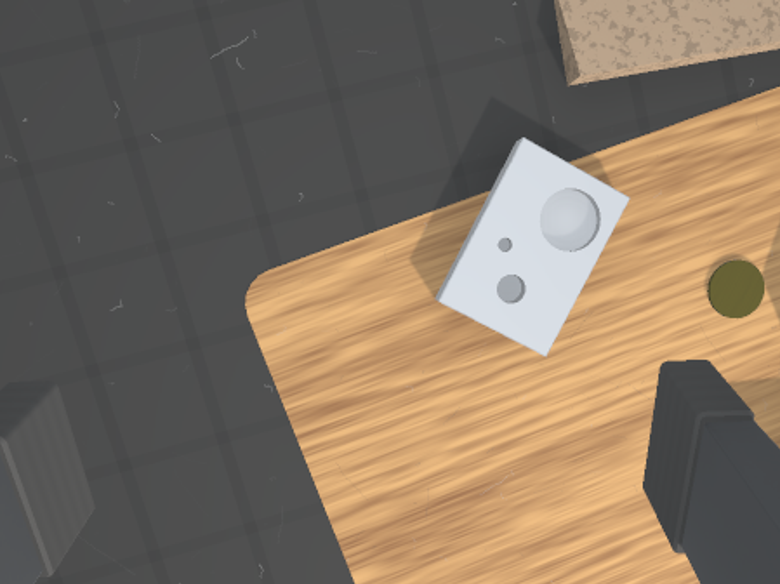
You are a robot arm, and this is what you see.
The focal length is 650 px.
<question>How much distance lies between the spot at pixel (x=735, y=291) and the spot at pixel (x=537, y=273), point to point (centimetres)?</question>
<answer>9 cm</answer>
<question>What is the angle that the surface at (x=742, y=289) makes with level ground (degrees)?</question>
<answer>0°</answer>
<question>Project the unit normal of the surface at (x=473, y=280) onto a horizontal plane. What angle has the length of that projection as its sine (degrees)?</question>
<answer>0°</answer>
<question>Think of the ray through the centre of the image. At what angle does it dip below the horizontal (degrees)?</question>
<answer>85°</answer>
